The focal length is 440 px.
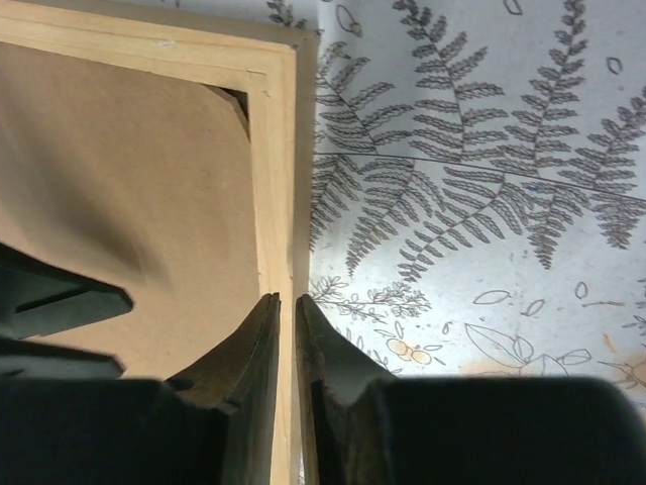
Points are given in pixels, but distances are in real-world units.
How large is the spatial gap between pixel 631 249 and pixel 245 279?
133 millimetres

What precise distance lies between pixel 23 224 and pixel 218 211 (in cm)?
15.2

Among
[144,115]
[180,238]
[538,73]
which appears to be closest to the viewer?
[538,73]

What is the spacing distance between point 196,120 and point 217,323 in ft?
0.353

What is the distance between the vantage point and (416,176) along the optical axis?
0.448ft

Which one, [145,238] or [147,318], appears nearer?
[145,238]

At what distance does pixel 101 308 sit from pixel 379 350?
0.136m

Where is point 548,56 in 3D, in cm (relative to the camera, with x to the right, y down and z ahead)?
(5.2, -4.3, 10.5)

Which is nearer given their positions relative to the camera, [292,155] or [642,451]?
[642,451]

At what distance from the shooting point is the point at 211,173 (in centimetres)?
15.9

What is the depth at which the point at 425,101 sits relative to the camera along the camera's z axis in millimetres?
122

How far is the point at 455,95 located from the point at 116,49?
0.105 metres

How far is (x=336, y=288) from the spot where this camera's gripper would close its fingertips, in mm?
37

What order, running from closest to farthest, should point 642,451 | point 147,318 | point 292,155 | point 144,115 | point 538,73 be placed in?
1. point 642,451
2. point 538,73
3. point 292,155
4. point 144,115
5. point 147,318

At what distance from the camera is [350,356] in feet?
0.293

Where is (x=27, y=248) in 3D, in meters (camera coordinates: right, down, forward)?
(-0.183, 0.003, 0.255)

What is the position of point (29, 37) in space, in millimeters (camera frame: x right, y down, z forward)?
(-104, -73, 147)

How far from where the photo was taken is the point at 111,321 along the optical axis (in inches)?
10.37

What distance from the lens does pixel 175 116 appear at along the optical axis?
150mm

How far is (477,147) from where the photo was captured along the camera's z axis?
0.124m

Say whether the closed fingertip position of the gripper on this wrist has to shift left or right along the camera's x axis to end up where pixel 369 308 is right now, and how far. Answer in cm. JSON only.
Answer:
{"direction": "right", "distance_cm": 3.1}

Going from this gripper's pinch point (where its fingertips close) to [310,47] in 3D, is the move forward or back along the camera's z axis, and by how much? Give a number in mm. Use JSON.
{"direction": "back", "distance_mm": 29}

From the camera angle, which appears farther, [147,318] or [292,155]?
[147,318]

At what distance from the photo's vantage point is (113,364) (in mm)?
184

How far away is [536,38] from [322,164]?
6.9 centimetres

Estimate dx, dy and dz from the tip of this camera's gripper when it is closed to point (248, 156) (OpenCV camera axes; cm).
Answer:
(-1.2, -4.9, -0.2)

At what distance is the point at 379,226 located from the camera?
0.153m
